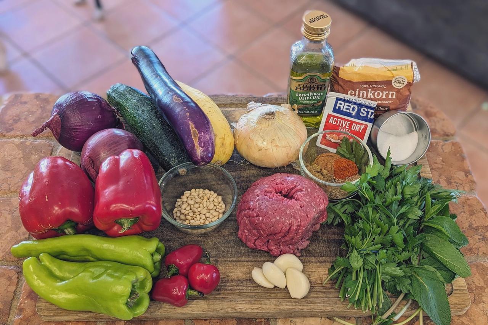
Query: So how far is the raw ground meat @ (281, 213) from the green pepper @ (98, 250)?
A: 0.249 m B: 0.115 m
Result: A: 0.249 m
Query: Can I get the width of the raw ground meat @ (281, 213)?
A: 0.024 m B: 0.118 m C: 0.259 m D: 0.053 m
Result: B: 0.118 m
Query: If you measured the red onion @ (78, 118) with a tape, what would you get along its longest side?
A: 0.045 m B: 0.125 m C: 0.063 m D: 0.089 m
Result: B: 0.125 m
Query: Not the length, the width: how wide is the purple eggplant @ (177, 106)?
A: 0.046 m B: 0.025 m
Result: A: 0.046 m
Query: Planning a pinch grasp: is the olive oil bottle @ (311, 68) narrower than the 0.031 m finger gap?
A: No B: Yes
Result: A: No
